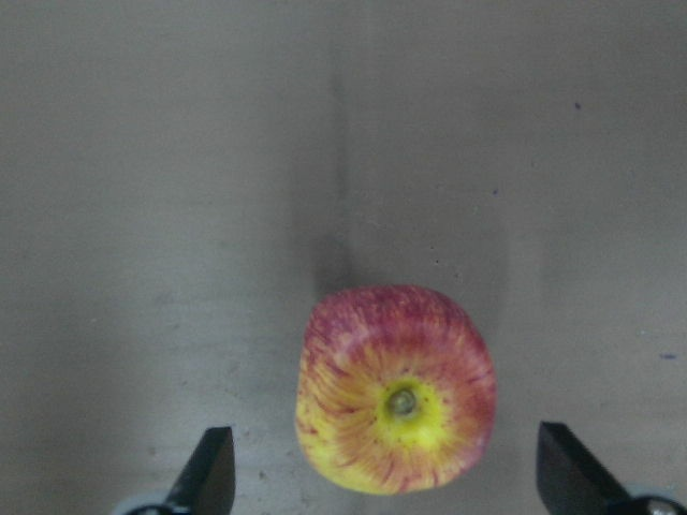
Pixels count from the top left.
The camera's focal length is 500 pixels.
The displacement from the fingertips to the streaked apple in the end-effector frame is 0.004 m to the right, 0.016 m up and 0.009 m back.
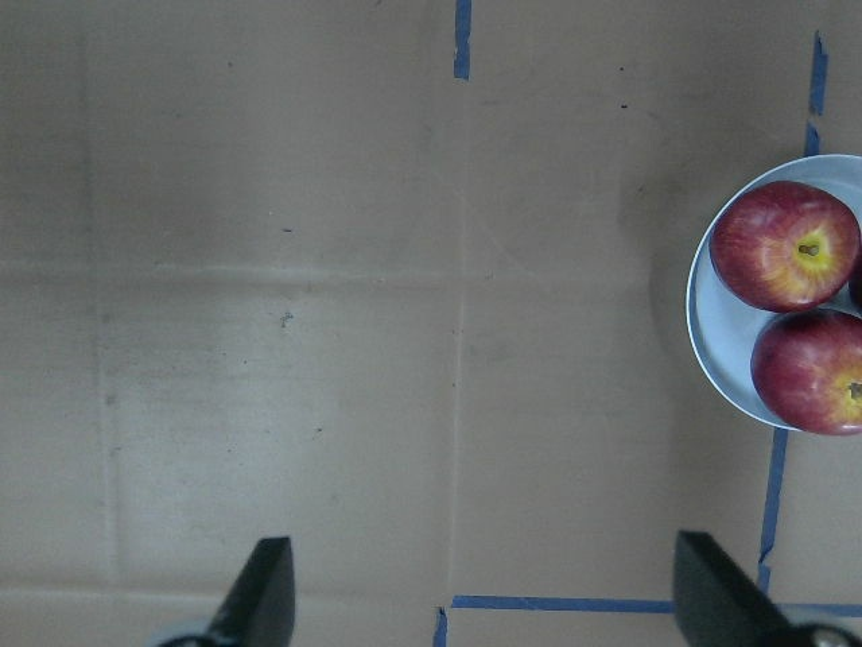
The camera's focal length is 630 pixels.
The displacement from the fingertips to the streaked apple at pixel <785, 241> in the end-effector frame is 0.188 m to the right, 0.085 m up and 0.208 m forward.
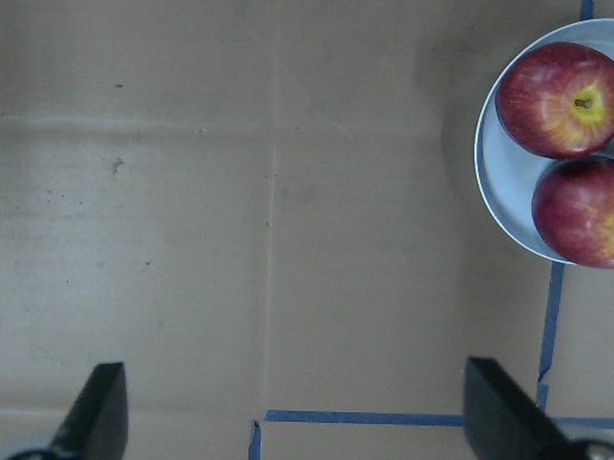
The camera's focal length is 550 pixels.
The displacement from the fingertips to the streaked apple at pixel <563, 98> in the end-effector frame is 0.187 m to the right, 0.086 m up and 0.207 m forward.
